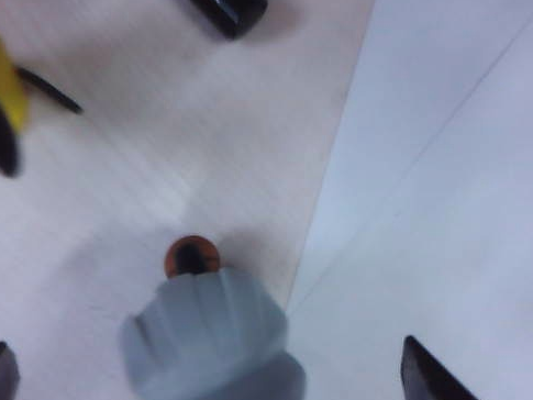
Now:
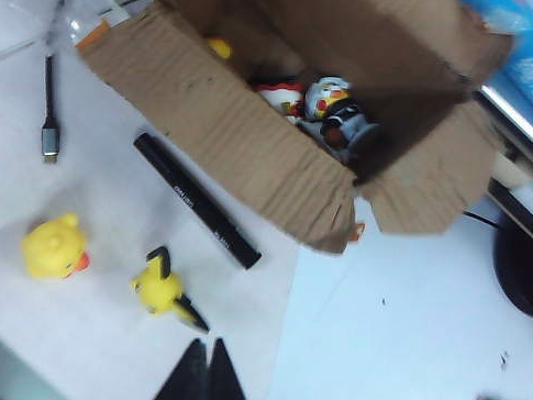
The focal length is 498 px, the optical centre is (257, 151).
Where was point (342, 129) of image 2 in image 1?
out of view
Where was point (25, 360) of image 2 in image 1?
out of view
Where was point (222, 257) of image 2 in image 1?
[177, 17]
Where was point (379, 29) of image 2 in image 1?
out of view
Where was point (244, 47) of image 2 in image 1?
out of view
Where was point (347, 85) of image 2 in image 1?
out of view
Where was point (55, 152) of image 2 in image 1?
out of view
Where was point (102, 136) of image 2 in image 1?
out of view
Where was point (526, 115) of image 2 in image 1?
out of view
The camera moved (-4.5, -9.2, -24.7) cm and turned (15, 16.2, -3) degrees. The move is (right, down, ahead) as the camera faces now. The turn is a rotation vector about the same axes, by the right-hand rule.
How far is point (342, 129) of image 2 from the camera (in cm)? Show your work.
Same point in image 1: out of view, so can't triangulate
Depth ≈ 39.5 cm
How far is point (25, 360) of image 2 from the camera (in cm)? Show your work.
Same point in image 1: out of view, so can't triangulate
Depth ≈ 34.1 cm
